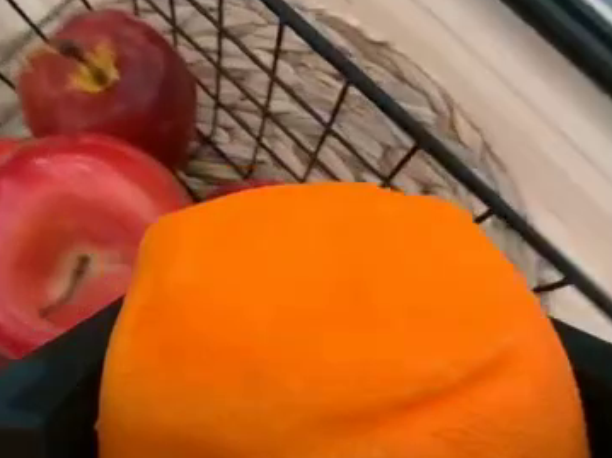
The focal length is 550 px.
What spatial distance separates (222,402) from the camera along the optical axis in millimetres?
62

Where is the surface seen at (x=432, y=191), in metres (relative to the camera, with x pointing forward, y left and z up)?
(0.293, -0.065, 0.020)

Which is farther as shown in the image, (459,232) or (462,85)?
(462,85)

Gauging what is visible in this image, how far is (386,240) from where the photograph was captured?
76 millimetres

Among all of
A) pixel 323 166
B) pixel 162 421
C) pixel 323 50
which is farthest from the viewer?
pixel 323 166

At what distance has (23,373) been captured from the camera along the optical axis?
66mm

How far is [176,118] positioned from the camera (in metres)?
0.220

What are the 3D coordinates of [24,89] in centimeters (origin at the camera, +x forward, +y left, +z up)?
(21.3, 11.3, 5.6)

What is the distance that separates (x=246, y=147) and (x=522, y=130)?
15.2 cm

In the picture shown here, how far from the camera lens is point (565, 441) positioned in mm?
66

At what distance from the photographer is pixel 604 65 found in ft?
1.032

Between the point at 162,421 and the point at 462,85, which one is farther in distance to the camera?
the point at 462,85

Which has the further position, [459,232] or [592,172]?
[592,172]

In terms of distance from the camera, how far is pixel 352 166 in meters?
0.293

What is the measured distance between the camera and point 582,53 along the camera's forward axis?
318mm

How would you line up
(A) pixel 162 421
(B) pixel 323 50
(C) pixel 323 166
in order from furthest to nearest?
(C) pixel 323 166
(B) pixel 323 50
(A) pixel 162 421

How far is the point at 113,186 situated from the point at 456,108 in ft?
0.695

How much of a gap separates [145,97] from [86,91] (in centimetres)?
2.3

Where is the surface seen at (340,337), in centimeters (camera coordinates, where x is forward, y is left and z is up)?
(6.5, -0.4, -1.3)

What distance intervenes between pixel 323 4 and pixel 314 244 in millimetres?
282

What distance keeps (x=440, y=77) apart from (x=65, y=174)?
227 millimetres

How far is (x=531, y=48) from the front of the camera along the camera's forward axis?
0.324m

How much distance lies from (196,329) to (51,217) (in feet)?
0.353
